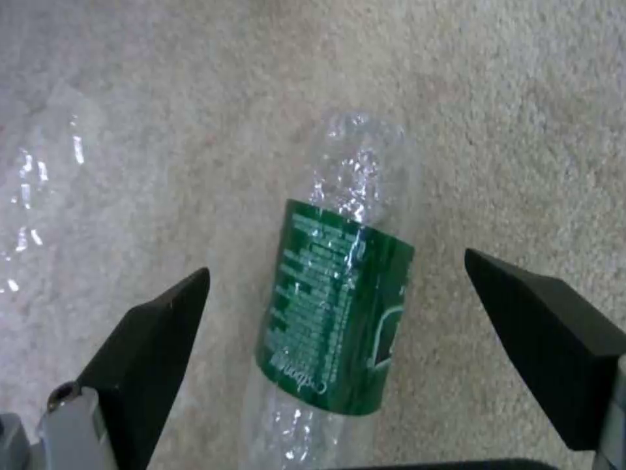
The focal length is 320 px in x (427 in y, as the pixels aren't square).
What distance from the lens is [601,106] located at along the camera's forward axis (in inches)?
6.69

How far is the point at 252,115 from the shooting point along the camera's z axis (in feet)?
0.609

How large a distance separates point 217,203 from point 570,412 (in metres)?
0.164

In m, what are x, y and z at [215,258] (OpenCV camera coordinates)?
(-0.054, 0.012, 0.180)

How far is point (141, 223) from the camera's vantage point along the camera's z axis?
185mm

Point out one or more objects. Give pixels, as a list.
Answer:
- clear bottle (339, 314)

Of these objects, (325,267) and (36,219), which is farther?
(36,219)

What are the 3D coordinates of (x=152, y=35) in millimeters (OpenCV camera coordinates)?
(-98, -90, 196)

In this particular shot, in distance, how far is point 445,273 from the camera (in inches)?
6.65

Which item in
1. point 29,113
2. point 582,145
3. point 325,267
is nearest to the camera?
point 325,267

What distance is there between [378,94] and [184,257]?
129 mm

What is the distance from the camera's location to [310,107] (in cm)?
18.3

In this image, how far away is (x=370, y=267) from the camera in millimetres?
117

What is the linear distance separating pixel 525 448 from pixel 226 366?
15.6cm

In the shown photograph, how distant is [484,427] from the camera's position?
6.31 inches

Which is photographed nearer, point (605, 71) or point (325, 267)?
point (325, 267)

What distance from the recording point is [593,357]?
72 millimetres

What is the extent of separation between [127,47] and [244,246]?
0.395 feet
